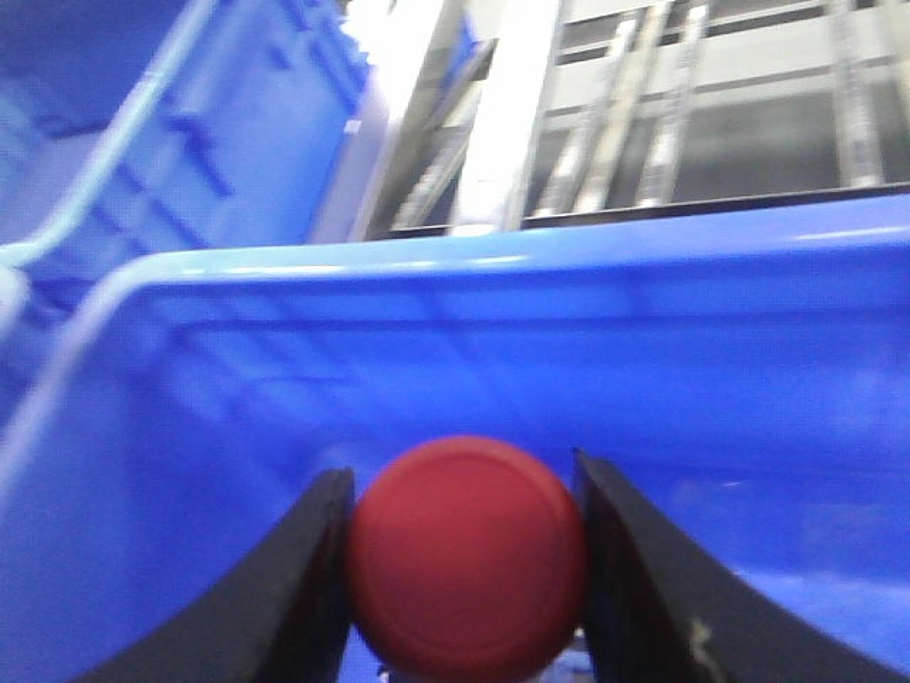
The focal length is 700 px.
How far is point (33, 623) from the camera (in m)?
0.246
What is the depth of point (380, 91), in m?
0.546
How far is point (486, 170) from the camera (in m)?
0.480
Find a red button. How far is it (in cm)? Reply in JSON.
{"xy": [469, 558], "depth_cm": 10.3}
